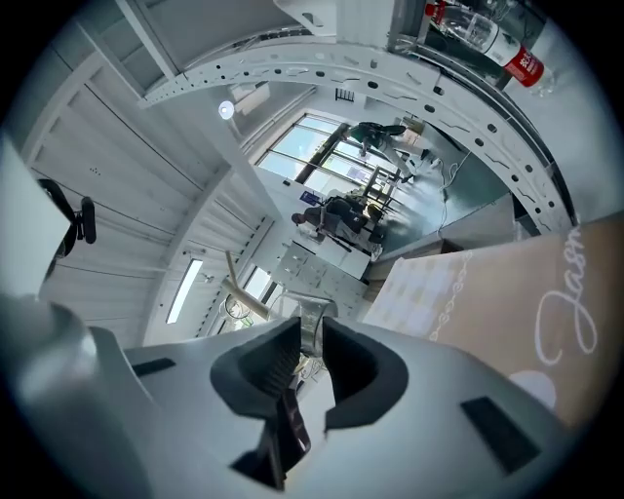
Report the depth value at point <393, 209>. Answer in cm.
286.2 centimetres.
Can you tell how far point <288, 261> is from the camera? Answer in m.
Around 2.923 metres.
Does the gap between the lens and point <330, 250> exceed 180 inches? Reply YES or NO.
NO.
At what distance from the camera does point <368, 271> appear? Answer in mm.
It's about 2742 millimetres away.
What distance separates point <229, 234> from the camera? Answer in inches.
Roughly 106.2 inches from the viewpoint.
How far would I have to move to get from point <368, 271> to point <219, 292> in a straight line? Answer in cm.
Close to 346.6 centimetres.
